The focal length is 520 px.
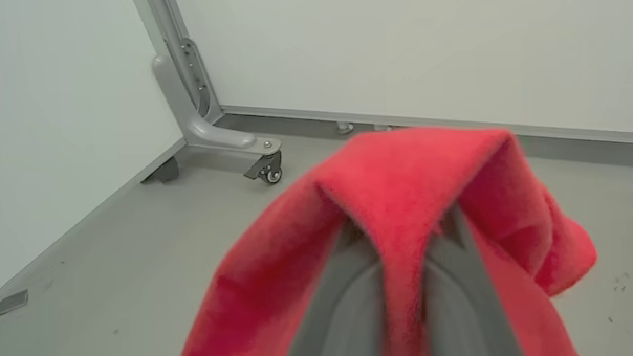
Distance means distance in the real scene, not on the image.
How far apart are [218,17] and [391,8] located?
0.365m

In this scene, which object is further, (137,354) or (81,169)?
(81,169)

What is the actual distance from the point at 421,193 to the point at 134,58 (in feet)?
3.079

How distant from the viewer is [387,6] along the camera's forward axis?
32.05 inches

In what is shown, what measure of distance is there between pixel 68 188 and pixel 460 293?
0.907 metres

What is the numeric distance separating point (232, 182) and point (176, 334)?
345 mm

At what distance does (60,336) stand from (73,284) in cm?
11.1

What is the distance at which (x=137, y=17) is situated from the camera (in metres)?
0.927

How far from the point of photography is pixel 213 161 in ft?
3.692

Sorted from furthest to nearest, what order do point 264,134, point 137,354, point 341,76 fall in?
point 264,134
point 341,76
point 137,354

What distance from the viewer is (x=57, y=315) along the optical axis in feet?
2.891

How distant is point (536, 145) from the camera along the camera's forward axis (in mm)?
891

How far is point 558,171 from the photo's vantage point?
82.5 centimetres

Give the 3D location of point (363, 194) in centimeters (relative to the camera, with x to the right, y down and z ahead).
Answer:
(0.8, 0.3, 8.8)

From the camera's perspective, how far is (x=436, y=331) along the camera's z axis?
0.069m

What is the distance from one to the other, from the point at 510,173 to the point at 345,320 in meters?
0.054

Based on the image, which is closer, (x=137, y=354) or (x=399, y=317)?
(x=399, y=317)

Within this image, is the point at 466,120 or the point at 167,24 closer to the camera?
the point at 466,120

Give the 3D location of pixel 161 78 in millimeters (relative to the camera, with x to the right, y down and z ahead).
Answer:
(-283, -187, 982)

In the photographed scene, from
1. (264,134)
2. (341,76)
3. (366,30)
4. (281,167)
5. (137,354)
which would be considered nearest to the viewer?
(137,354)

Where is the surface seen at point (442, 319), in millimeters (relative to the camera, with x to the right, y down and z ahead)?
(17, 19, 69)

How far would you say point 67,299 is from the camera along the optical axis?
2.961ft

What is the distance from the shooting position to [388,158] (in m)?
0.095
